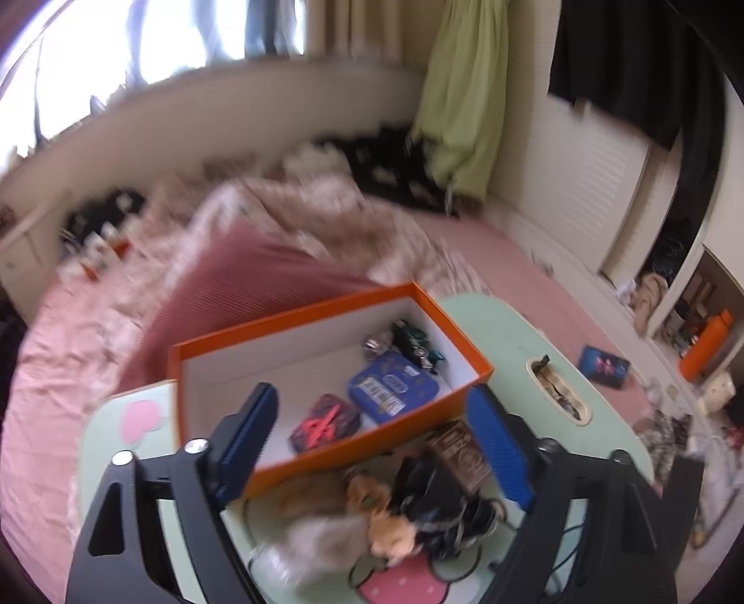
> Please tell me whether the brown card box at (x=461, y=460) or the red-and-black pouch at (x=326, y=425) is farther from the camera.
the red-and-black pouch
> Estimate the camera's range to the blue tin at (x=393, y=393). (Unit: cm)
23.9 centimetres
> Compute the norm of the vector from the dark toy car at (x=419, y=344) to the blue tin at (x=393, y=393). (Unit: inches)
2.1 inches
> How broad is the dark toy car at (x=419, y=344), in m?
0.029 metres
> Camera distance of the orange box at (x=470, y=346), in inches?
8.9 inches
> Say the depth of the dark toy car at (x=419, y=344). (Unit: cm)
26.4 centimetres
